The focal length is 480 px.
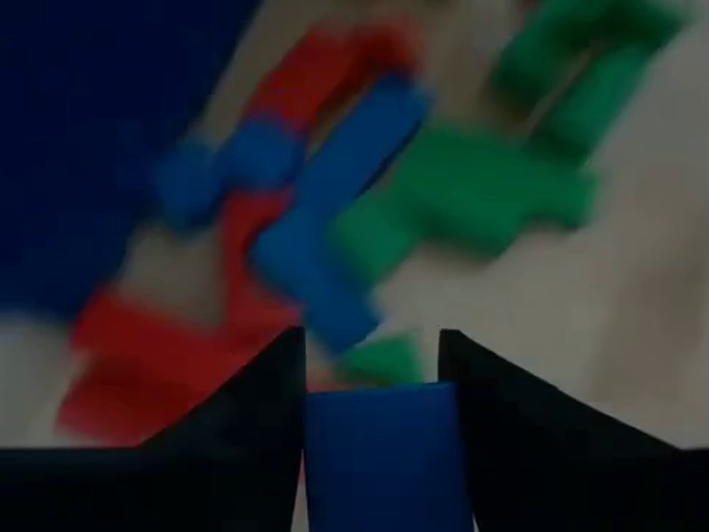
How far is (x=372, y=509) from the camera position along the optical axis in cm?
7.8

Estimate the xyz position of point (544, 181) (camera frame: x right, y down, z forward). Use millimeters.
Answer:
(89, -40, 230)

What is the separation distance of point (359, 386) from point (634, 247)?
155 mm

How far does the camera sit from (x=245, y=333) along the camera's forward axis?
18.5cm

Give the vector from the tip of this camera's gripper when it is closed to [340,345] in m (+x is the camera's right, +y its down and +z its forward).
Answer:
(-0.011, 0.014, 0.096)

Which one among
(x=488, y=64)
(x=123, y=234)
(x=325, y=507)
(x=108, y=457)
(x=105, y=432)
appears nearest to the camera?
(x=108, y=457)

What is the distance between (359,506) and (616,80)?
242 millimetres

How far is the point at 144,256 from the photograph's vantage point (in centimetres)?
22.0

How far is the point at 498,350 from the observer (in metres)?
0.216

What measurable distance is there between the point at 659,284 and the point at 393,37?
174 mm

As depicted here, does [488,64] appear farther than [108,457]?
Yes

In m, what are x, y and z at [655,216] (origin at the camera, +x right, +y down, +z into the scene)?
(0.150, -0.025, 0.244)

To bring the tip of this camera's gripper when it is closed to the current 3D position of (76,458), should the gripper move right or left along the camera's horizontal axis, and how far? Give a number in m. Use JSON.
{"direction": "left", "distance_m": 0.026}

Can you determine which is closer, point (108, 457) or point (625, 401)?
point (108, 457)

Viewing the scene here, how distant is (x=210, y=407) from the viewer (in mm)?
68

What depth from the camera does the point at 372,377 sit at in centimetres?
18.2

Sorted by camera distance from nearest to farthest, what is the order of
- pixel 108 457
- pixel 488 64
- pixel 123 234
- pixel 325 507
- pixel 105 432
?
pixel 108 457 < pixel 325 507 < pixel 105 432 < pixel 123 234 < pixel 488 64

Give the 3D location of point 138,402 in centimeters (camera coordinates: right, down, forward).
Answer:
(-8.3, 5.2, 17.8)

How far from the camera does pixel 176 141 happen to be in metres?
0.219

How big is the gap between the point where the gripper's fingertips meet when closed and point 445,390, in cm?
3.0

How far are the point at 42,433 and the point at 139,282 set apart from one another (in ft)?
0.242

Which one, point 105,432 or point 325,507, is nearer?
point 325,507

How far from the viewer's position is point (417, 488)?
0.079 m

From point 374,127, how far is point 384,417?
0.582ft

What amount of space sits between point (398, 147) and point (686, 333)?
15.9 centimetres

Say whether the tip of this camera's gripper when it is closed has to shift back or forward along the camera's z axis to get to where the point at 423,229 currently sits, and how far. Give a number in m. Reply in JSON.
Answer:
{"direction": "forward", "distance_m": 0.093}

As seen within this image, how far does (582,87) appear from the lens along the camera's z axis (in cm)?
24.1
